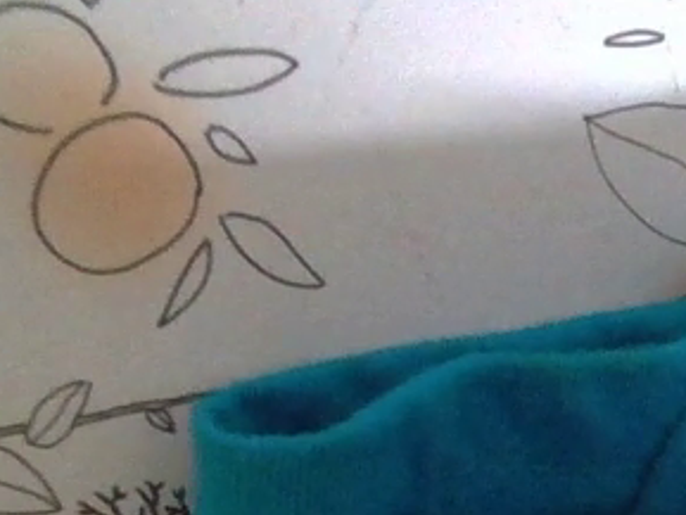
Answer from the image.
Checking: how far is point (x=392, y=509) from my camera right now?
8 centimetres or so.
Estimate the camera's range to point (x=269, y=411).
8 centimetres from the camera.
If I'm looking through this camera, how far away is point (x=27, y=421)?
Around 7 centimetres.
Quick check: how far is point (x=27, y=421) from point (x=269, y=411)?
2 centimetres
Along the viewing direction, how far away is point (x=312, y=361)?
The camera is 8 centimetres from point (x=312, y=361).
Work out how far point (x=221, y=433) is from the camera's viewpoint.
I'd say 8 centimetres.
